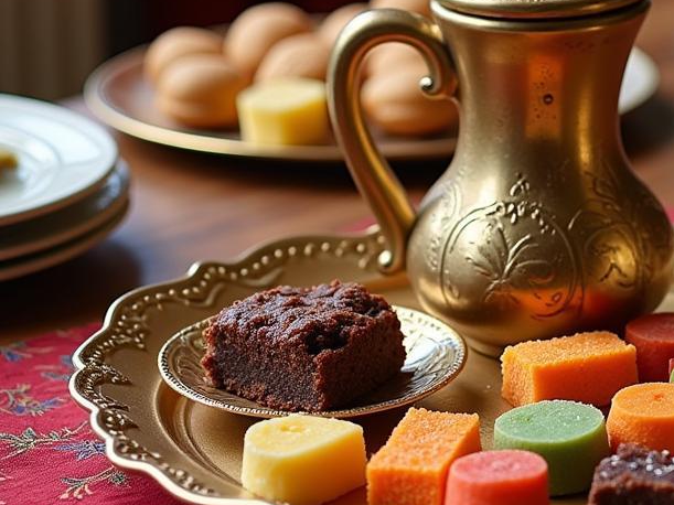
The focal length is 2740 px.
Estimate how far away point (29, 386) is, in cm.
119.1
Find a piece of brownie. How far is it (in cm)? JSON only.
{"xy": [305, 346], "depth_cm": 109.1}
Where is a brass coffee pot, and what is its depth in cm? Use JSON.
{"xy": [519, 124], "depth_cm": 116.4}
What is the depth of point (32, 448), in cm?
112.6
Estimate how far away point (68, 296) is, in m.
1.315
